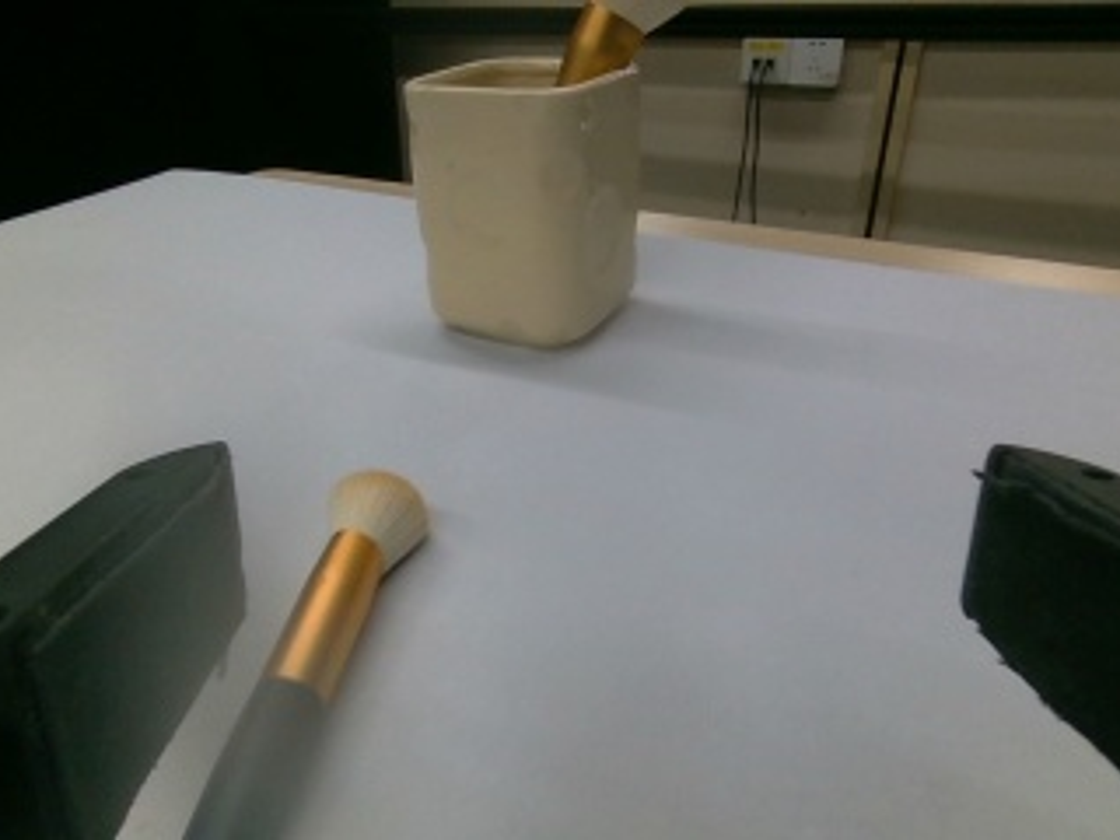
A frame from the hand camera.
**Check the length of the cup. (Unit: cm) Just the number.**
13.4

**How wide is the cup from the gripper's point of view, in cm? Just the number.**
9.5

**From this vantage point, how far off is the cup, in cm? Just the number.**
29.6

**How far is it from the brush seen at (334, 607) over to the cup seen at (530, 197), in cm? Just the number.**
17.8

**For this image, determine the depth of the brush. (Unit: cm) Just the number.**
18.8

